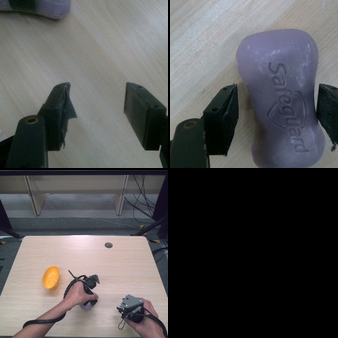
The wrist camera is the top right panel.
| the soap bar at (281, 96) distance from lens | 7.8 centimeters |
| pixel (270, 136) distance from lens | 9.4 centimeters |
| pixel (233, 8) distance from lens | 10.8 centimeters |
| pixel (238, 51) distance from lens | 9.2 centimeters |
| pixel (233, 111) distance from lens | 8.6 centimeters |
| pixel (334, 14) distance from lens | 11.4 centimeters |
